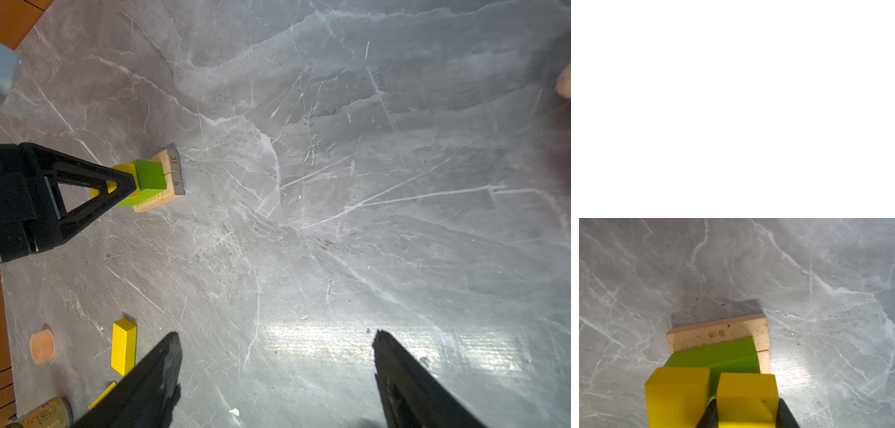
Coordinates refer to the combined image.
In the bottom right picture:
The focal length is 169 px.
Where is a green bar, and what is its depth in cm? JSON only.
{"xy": [721, 356], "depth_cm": 10.7}
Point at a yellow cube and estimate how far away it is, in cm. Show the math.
Pixel: (677, 394)
Opposite edges: (646, 402), (707, 402)
Size in the image = 707 - 646 = 61 px
Physical size: about 3.1 cm
Depth = focal length * physical size / size in the image = 169 * 3.1 / 61 = 8.6 cm
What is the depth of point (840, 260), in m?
0.134
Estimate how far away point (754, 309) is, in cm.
13.8
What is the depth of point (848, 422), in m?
0.175
